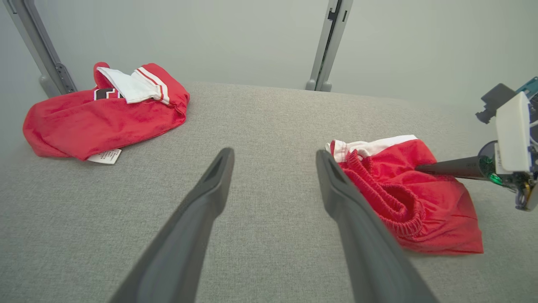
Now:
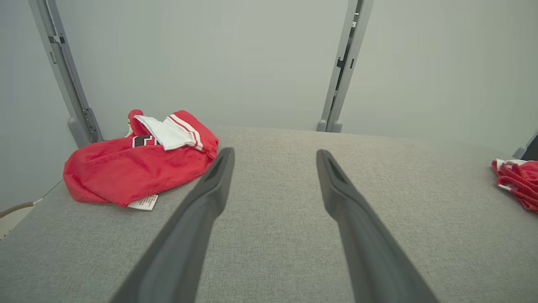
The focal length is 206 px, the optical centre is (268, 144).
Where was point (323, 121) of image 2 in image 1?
[312, 81]
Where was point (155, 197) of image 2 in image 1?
[118, 151]
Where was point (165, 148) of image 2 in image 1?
[128, 101]
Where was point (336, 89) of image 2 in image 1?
[327, 44]
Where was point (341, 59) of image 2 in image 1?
[333, 10]
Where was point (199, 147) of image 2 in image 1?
[165, 101]
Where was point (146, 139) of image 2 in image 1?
[108, 92]
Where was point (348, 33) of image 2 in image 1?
out of view
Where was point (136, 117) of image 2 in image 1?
[98, 69]
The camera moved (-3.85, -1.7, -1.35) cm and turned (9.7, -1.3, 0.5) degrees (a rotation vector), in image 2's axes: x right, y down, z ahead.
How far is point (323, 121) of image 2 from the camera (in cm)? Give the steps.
In image 1: (312, 81)
Lens distortion: small
With the camera's turn undone = (312, 81) rotated by (-9.7, 1.3, -0.5) degrees = (315, 117)
Parallax in x = 315 - 323 = -8 px, too small to triangulate
Estimated depth: about 90.2 cm
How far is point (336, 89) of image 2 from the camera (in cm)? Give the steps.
In image 1: (327, 44)
Lens distortion: small
With the camera's turn undone = (327, 44) rotated by (-9.7, 1.3, -0.5) degrees = (327, 83)
Parallax in x = 327 - 336 = -9 px, too small to triangulate
Estimated depth: about 84.5 cm
